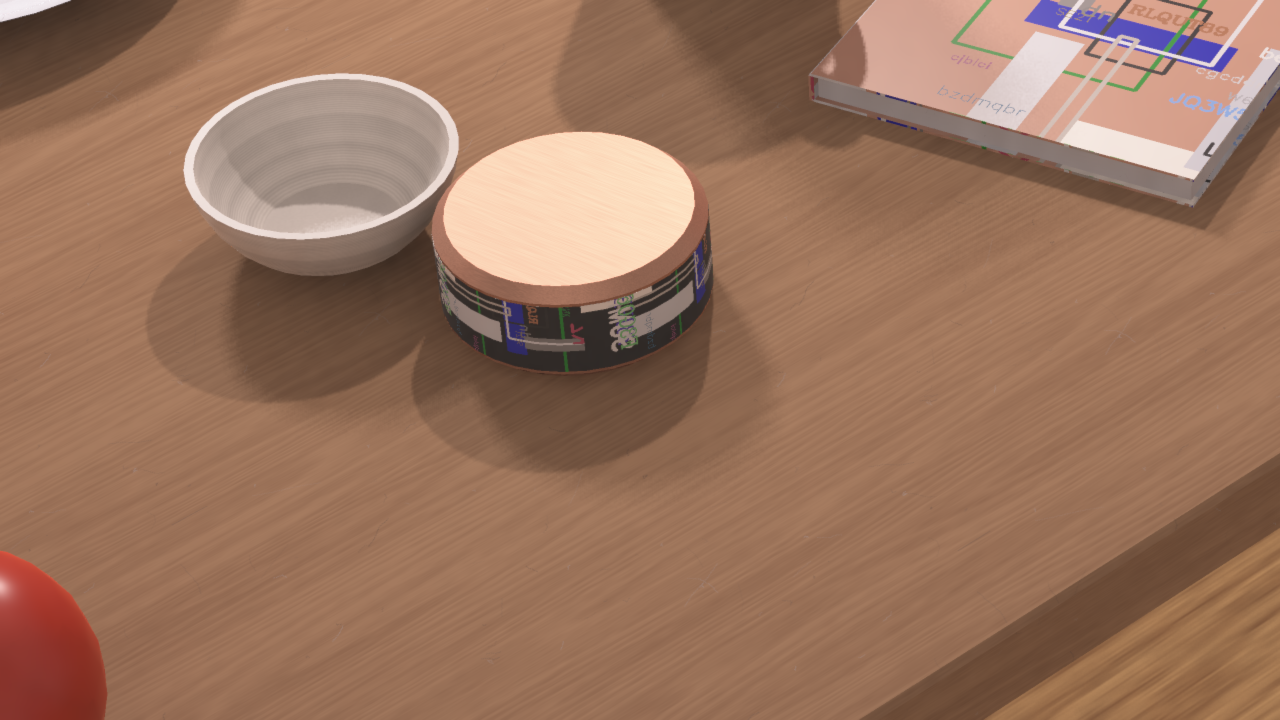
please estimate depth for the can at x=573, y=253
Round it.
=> 42 inches
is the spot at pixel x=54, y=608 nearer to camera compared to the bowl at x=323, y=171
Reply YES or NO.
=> YES
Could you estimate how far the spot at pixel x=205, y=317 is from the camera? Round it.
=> 44 inches
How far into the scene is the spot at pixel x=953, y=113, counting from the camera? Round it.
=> 45 inches
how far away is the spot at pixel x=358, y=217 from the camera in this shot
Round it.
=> 45 inches
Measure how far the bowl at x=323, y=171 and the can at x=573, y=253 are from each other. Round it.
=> 5 inches
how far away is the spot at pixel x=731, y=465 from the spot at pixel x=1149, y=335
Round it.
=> 5 inches
